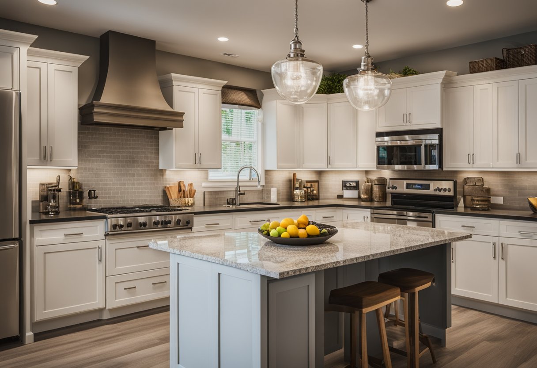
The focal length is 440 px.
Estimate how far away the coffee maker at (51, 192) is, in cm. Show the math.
Edges: (57, 175), (57, 214)
Real size: about 37.1 cm
Size in pixels = 214 - 175 = 39 px
Distance = focal length * real size / size in pixels = 440 * 37.1 / 39 = 418.6 cm
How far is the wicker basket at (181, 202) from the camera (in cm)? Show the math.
Edges: (169, 202), (194, 202)
Real size: about 29.4 cm
Size in pixels = 194 - 169 = 25 px
Distance = focal length * real size / size in pixels = 440 * 29.4 / 25 = 517.4 cm
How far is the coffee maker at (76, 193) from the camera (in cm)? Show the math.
Edges: (71, 175), (70, 207)
Real size: about 31.9 cm
Size in pixels = sqrt((71 - 70)^2 + (207 - 175)^2) = 32 px
Distance = focal length * real size / size in pixels = 440 * 31.9 / 32 = 438.6 cm
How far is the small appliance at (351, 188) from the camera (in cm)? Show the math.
Edges: (350, 180), (350, 198)
Real size: about 25.9 cm
Size in pixels = 198 - 180 = 18 px
Distance = focal length * real size / size in pixels = 440 * 25.9 / 18 = 633.1 cm
